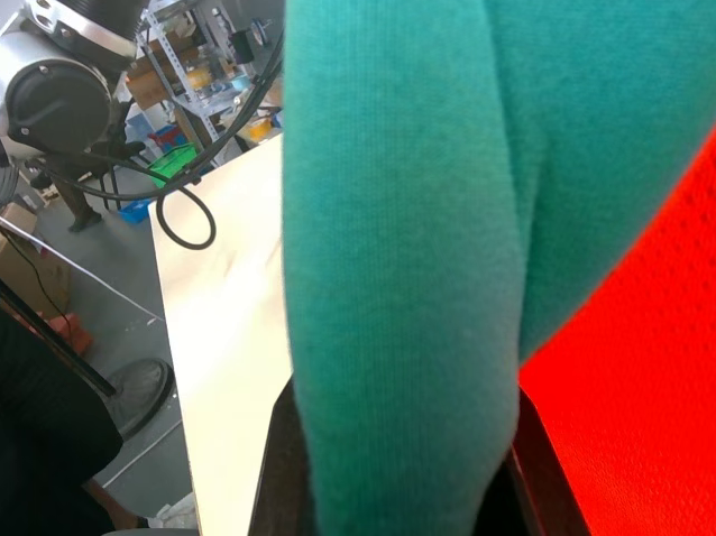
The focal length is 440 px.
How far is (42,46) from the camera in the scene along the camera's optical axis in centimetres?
26.5

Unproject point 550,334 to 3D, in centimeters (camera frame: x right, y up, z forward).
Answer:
(2.9, -1.0, 6.7)

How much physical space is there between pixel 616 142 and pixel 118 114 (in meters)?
0.326

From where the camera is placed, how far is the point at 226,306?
406mm

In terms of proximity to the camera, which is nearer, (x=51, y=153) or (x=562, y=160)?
(x=562, y=160)

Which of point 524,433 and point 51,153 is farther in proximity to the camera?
point 51,153

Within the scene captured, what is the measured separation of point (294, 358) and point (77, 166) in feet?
1.054

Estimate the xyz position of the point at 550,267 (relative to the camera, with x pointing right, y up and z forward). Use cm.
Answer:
(2.7, 0.0, 6.2)

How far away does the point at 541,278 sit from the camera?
2.47 inches

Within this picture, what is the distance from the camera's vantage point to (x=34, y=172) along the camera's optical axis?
31.2 cm

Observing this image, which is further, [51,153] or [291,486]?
[51,153]

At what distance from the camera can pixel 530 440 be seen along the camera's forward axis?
0.207 ft

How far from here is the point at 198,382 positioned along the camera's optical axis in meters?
0.345

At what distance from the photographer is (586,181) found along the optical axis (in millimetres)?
59

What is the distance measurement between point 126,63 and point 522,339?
0.325 metres

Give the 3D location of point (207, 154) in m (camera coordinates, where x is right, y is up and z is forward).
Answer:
(-0.121, 0.091, 0.351)

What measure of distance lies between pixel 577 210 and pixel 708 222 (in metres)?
0.057

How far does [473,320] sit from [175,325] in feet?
1.317

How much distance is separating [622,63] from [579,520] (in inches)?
2.32

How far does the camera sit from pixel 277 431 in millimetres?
65

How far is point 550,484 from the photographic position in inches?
2.33
